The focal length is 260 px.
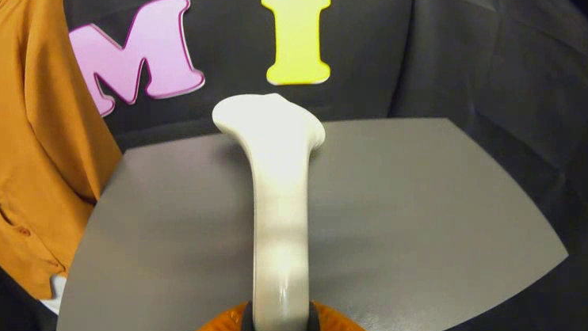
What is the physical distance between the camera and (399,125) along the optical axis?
0.363 m

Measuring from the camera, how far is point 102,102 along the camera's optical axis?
0.549 m

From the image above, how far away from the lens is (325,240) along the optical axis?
201 mm

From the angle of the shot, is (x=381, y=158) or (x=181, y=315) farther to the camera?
(x=381, y=158)

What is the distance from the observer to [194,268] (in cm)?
18.0

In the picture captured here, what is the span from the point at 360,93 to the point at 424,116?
0.224 meters

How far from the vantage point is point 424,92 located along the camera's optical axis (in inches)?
27.70

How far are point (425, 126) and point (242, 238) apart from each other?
324 millimetres

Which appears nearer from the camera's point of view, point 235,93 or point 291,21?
point 291,21

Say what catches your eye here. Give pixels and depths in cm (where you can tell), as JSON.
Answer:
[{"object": "black booth wall", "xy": [483, 58]}, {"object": "white garment steamer", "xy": [277, 216]}, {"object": "grey table", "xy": [404, 216], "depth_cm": 21.8}, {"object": "orange shirt", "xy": [8, 136]}]

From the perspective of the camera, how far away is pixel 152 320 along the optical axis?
0.451 feet

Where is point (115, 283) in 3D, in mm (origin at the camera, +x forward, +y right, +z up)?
(162, -155, -112)

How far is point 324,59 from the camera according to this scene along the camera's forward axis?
25.53 inches

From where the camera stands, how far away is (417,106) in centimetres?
74.9

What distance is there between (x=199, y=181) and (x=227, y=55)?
17.94 inches

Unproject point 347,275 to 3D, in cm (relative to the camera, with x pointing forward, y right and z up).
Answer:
(17.3, 4.1, -9.2)

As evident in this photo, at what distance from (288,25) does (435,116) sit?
1.706 ft
